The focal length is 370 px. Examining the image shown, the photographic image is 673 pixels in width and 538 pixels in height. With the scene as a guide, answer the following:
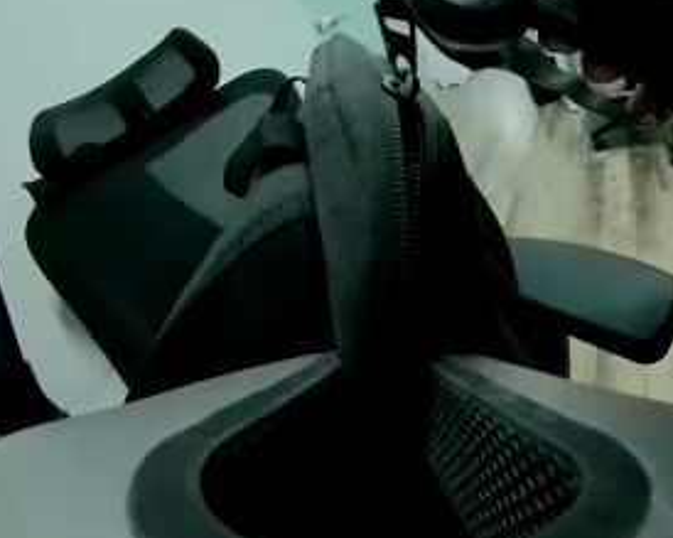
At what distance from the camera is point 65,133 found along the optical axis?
55.3 cm

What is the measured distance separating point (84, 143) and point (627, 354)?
79.0 centimetres

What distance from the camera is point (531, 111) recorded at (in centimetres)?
207.2

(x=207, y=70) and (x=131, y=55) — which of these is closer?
(x=207, y=70)

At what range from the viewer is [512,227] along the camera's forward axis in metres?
1.46

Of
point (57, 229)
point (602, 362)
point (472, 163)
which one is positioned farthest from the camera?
point (472, 163)

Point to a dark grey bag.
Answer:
(369, 195)

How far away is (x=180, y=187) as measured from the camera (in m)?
0.59

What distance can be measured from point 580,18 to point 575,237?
1386 millimetres

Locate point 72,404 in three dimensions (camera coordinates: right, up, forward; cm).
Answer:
(-103.6, -57.4, 135.8)

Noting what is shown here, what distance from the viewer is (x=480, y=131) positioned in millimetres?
2261

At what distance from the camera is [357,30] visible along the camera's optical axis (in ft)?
7.45

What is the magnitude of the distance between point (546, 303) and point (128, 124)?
685mm

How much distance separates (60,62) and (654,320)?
1901 mm

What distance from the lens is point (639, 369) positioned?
2.569ft

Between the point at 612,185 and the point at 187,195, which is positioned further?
the point at 612,185

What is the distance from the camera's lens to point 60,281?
0.56 m

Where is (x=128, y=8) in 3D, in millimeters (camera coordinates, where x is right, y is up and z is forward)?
(-1004, 1128, 1342)
